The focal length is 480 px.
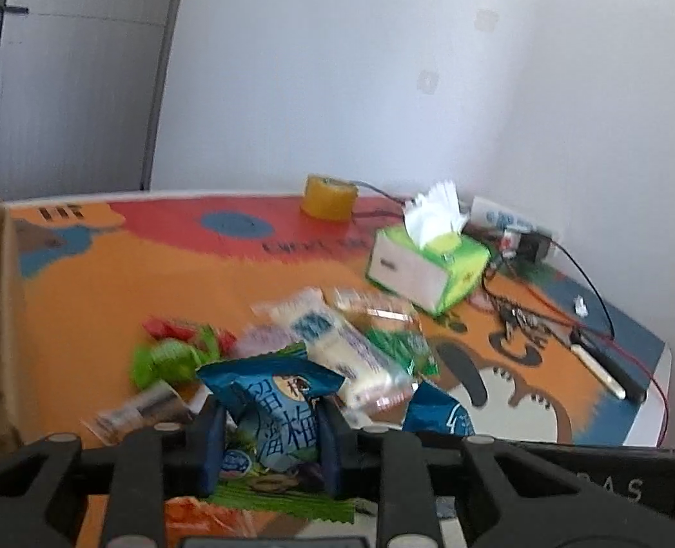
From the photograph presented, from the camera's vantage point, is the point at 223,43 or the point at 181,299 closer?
the point at 181,299

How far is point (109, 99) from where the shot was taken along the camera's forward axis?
5.836 ft

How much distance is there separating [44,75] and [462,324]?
183.3cm

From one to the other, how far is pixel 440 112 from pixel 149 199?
686 mm

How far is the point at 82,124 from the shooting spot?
1739mm

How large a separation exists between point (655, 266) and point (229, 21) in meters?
1.517

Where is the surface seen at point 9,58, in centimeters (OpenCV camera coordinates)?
(-121.4, -85.5, 138.3)

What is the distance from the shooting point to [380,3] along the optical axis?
1.073 m

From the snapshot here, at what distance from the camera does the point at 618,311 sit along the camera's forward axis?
744 mm

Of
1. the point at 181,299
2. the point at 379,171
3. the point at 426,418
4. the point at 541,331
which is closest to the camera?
the point at 426,418

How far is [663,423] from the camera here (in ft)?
1.483

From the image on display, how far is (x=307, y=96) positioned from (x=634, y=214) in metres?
0.919

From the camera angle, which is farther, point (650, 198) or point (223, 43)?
point (223, 43)

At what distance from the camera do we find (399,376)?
1.120 feet

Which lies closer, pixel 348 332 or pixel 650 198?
pixel 348 332

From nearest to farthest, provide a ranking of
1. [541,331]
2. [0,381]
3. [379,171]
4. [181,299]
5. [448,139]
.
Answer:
[0,381], [181,299], [541,331], [448,139], [379,171]

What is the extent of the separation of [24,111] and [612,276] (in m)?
1.993

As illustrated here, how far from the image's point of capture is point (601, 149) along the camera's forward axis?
30.67 inches

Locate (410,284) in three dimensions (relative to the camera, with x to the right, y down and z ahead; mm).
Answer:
(79, 11, 512)

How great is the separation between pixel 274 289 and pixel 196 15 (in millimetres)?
1659

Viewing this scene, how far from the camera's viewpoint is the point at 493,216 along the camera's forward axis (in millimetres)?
884

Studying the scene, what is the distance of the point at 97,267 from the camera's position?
413 millimetres

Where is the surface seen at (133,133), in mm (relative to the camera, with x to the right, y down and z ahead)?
(-887, -636, 1932)
